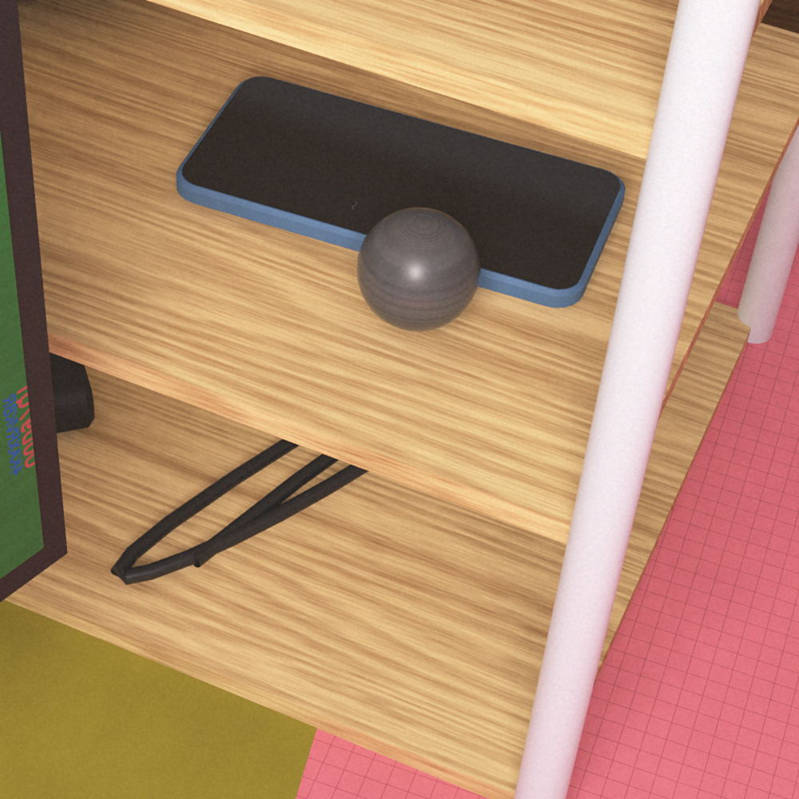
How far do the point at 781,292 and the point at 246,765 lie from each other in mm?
324

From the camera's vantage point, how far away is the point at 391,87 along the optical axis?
2.306 feet

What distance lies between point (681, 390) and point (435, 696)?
0.197m

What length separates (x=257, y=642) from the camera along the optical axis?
703 millimetres

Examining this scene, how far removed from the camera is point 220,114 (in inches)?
26.41

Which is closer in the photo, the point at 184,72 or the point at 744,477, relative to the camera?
the point at 184,72

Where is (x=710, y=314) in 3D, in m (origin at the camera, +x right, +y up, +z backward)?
(0.140, 0.038, -0.846)

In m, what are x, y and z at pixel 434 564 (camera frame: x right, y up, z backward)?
(0.014, -0.064, -0.735)

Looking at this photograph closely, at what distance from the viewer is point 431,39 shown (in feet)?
1.551

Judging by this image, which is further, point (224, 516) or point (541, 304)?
point (224, 516)

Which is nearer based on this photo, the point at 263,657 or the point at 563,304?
the point at 563,304

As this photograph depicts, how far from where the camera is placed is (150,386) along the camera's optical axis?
1.960 feet

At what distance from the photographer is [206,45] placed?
0.713 metres

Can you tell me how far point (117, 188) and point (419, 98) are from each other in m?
0.122

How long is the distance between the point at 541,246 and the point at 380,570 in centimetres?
16.3

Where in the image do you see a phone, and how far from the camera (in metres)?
(396,164), 0.658 metres

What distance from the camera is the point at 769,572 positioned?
0.756 meters

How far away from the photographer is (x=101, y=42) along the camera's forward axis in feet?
2.328
